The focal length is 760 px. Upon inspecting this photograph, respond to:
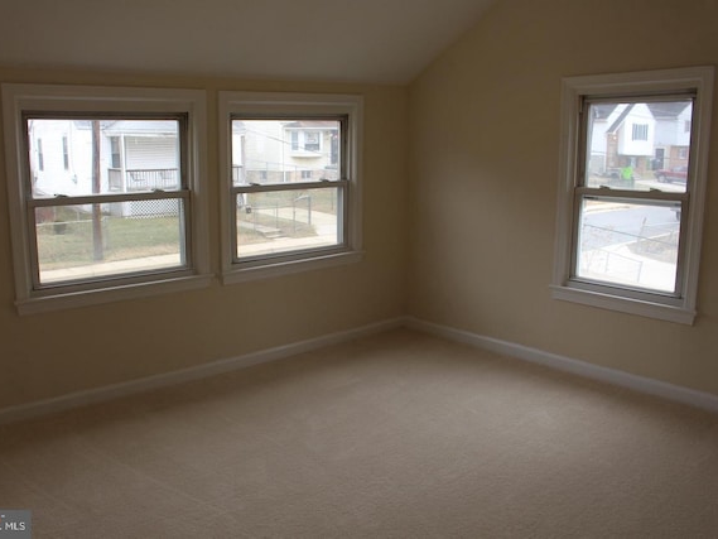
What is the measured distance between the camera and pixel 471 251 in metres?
5.30

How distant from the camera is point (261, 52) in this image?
172 inches

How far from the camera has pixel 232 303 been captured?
4.75 m

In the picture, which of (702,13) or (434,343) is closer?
(702,13)

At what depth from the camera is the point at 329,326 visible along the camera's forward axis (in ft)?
17.5

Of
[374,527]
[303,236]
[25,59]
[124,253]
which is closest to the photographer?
[374,527]

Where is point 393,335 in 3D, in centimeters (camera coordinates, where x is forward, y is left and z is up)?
(562, -25, -49)

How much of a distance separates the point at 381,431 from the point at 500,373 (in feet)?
3.94

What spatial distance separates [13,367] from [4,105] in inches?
52.5

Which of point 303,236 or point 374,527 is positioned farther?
point 303,236

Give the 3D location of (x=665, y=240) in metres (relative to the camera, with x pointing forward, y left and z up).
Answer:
(4.38, -1.77, 0.17)

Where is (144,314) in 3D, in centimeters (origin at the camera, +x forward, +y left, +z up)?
(434, 124, -26)

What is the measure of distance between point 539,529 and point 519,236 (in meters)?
2.37

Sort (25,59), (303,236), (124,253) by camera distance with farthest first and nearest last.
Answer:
1. (303,236)
2. (124,253)
3. (25,59)

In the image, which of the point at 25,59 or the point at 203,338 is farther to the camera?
the point at 203,338

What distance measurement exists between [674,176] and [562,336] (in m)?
1.21

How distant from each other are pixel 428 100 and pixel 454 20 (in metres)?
0.66

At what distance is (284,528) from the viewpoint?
301 cm

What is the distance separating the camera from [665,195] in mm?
4298

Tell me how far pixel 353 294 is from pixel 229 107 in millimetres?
1675

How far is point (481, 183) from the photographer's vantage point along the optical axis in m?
5.17

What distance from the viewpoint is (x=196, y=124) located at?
4.37 meters

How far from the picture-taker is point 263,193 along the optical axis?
193 inches
